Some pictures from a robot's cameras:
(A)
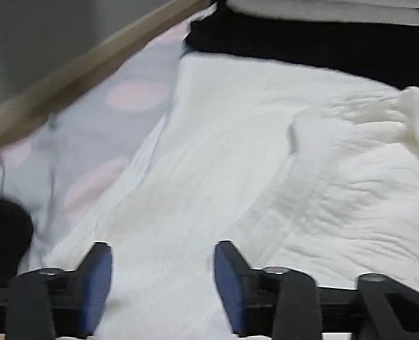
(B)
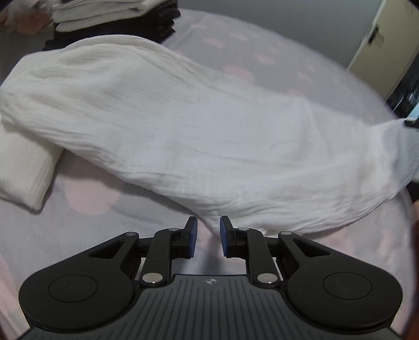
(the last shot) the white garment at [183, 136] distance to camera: 0.230 metres
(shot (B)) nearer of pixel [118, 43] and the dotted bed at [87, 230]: The dotted bed at [87, 230]
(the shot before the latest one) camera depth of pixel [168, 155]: 0.332 metres
